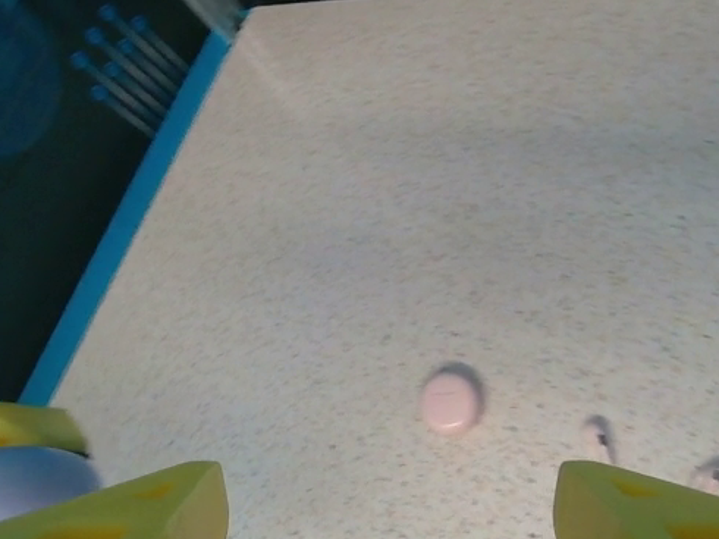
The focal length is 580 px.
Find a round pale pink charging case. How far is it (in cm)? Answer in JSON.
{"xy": [452, 401], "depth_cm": 44.0}
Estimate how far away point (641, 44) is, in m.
0.52
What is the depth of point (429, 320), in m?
0.50
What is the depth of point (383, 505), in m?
0.45
